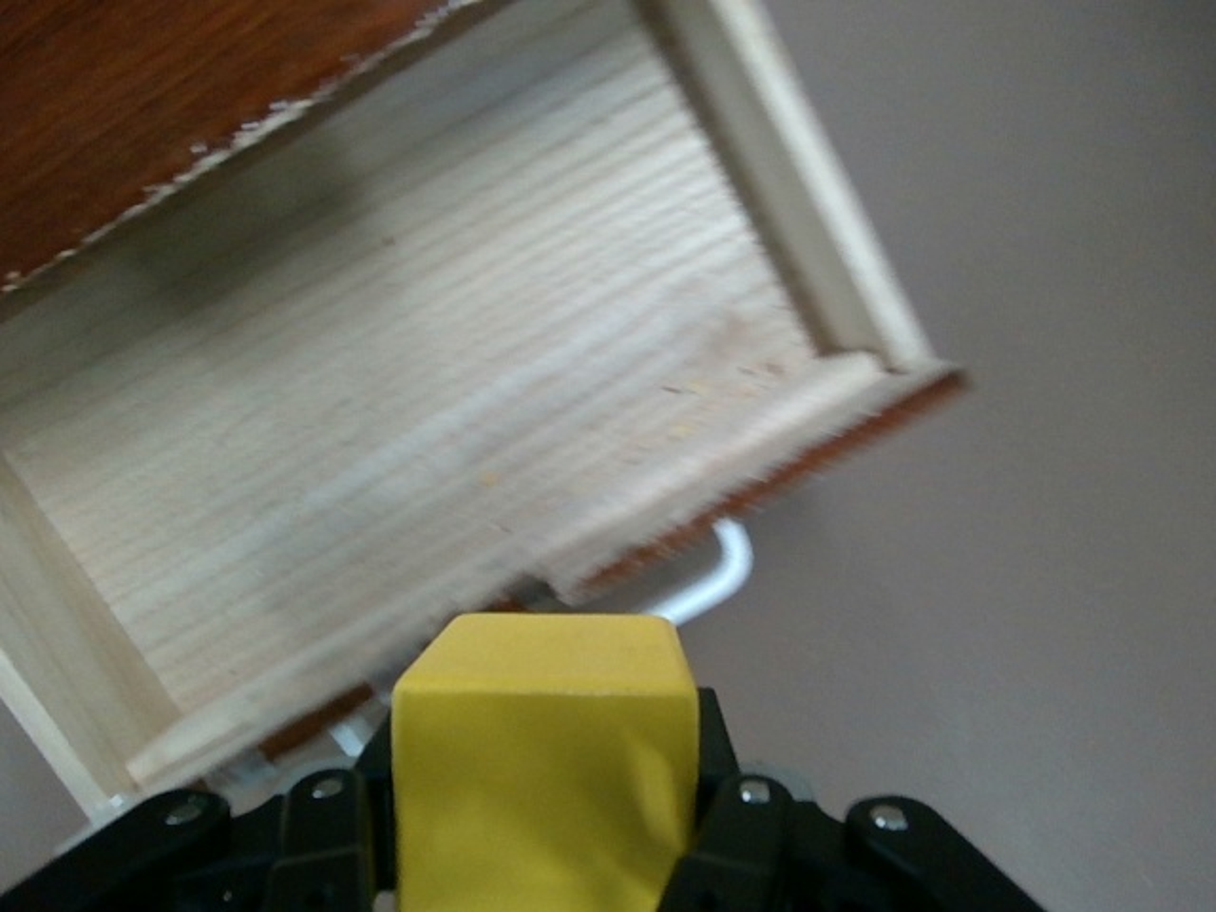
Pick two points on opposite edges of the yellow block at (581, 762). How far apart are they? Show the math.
Actual size ≈ 4.9 cm
Opposite edges: (394, 762), (696, 762)
Apparent size = 696 - 394 = 302 px
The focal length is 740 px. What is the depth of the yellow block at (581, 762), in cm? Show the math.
Distance = focal length * actual size / apparent size = 740 * 4.9 / 302 = 12.0 cm
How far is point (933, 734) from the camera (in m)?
0.42
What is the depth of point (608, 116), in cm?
27.0
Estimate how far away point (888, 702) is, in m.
0.42
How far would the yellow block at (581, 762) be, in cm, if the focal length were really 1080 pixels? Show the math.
Distance = focal length * actual size / apparent size = 1080 * 4.9 / 302 = 17.5 cm
